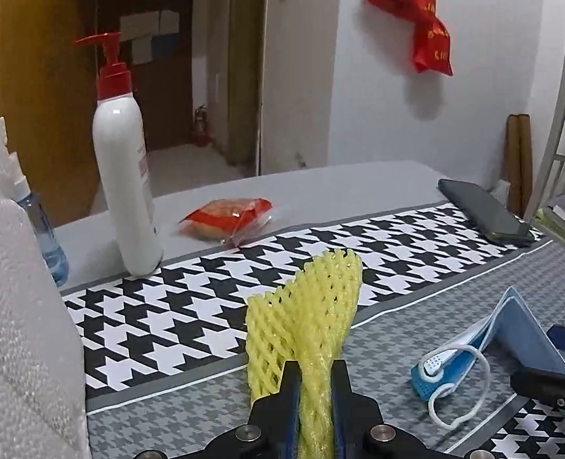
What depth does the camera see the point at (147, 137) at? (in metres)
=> 3.390 m
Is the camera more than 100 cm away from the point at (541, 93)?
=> Yes
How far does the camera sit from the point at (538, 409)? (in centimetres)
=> 13.3 cm
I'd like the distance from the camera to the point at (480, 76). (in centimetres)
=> 142.1 cm
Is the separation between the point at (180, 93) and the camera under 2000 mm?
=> No
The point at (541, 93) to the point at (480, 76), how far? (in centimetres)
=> 69.7 cm
